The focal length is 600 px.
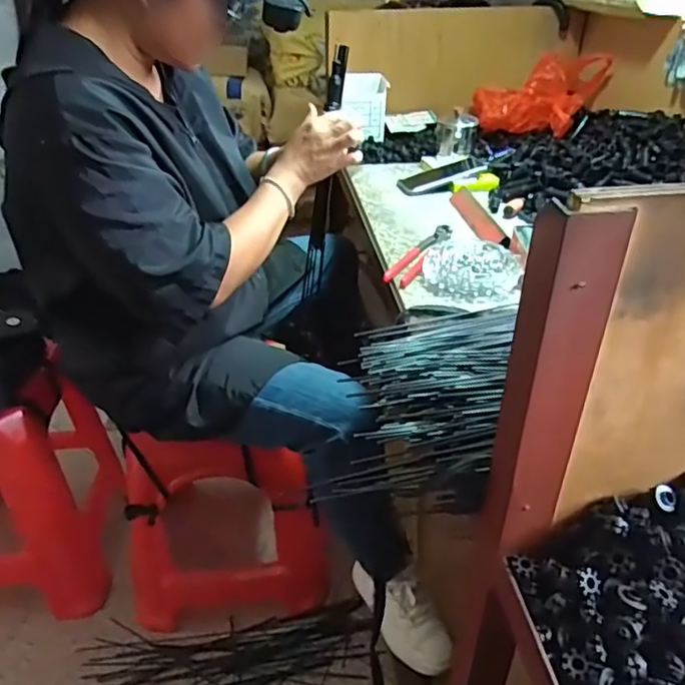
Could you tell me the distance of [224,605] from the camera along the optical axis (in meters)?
1.246

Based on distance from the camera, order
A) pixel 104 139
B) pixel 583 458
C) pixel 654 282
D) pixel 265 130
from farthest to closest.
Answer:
1. pixel 265 130
2. pixel 104 139
3. pixel 583 458
4. pixel 654 282

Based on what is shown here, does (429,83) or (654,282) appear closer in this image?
(654,282)

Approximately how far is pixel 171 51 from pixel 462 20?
2.952ft

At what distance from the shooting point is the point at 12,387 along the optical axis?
44.53 inches

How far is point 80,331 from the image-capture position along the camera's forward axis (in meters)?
0.914

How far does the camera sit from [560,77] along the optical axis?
53.89 inches

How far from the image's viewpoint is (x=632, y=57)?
1.293m

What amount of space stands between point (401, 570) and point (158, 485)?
17.92 inches

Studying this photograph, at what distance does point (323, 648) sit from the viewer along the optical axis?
1204mm

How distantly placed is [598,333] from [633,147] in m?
0.915

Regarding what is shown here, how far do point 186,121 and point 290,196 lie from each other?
194 millimetres

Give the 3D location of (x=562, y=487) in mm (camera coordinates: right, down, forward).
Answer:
(154, 101, 416)

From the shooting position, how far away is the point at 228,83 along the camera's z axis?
1.888 meters

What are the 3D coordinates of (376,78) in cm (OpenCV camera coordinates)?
(7.9, -62.2, 140.5)

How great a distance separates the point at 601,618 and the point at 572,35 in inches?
58.45

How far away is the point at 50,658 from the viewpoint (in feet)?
3.984

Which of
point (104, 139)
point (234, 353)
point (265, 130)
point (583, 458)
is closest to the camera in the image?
point (583, 458)

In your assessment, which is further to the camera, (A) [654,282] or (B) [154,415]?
(B) [154,415]

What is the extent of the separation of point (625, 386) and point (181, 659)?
1.133 meters

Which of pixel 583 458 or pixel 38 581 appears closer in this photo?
pixel 583 458

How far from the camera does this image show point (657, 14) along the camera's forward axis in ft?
3.803

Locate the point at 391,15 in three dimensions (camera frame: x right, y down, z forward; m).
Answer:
(0.114, -0.764, 1.392)
